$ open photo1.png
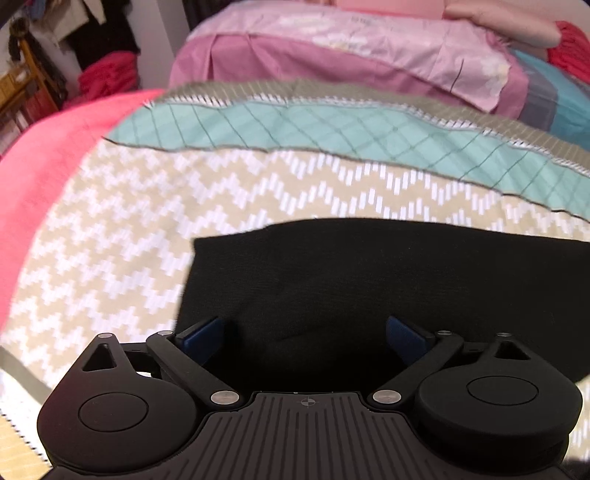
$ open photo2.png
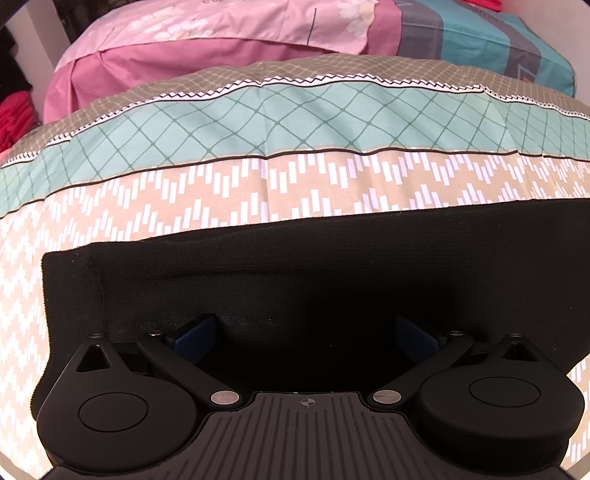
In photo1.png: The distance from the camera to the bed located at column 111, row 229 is 21.0 cm.
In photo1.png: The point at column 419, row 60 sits 54.2 cm from the camera.
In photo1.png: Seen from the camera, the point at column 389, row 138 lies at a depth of 23.9 cm.
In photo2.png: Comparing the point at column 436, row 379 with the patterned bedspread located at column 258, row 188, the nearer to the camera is the point at column 436, row 379.
